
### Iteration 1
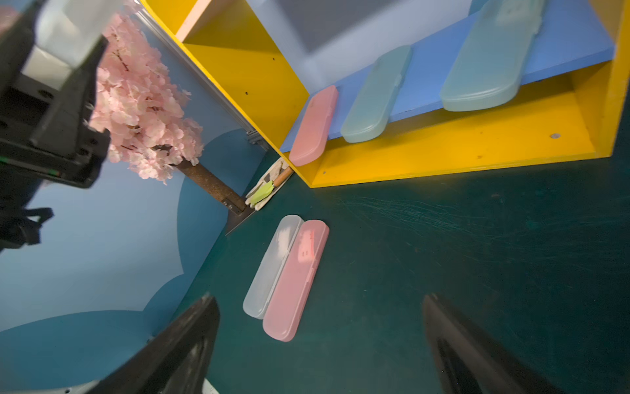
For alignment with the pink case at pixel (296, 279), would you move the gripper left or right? Left, judging by the image.

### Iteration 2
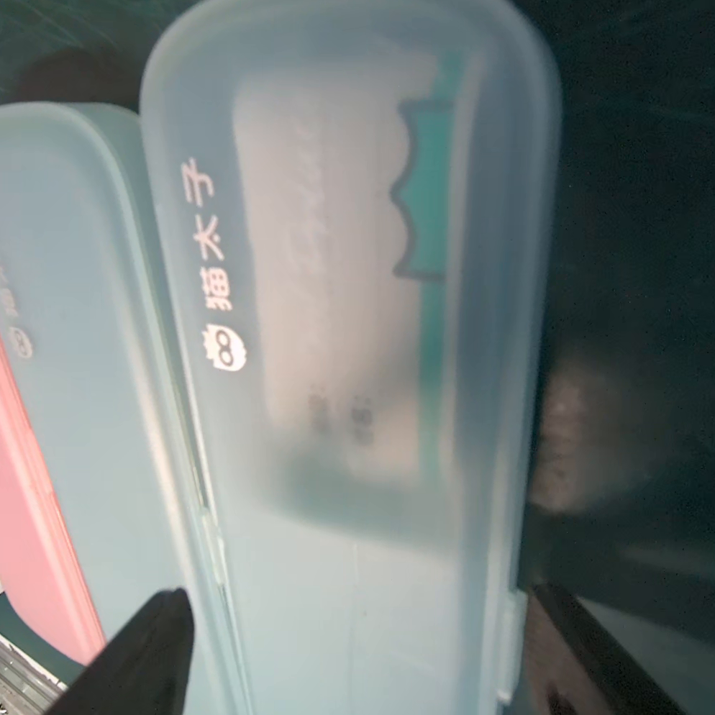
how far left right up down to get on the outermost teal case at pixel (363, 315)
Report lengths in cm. Approximately 0.2cm left and 5.6cm up.
